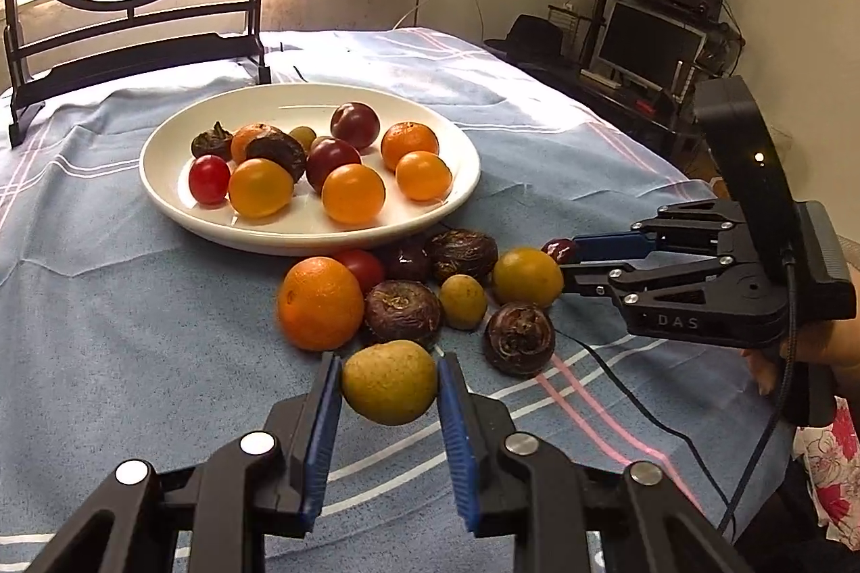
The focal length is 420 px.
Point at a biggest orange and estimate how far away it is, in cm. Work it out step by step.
Pixel: (318, 303)
Opposite edges: (320, 257), (320, 351)
Size in the image = 351 - 257 = 94 px
True size ~ 4.3 cm
Distance = focal length * true size / size in the image = 420 * 4.3 / 94 = 19.2 cm
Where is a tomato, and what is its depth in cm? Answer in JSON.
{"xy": [209, 174], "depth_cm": 25.0}
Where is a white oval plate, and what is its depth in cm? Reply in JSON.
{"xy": [164, 156], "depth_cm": 28.0}
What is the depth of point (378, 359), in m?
0.117
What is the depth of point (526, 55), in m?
1.234
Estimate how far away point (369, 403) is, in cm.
11.3
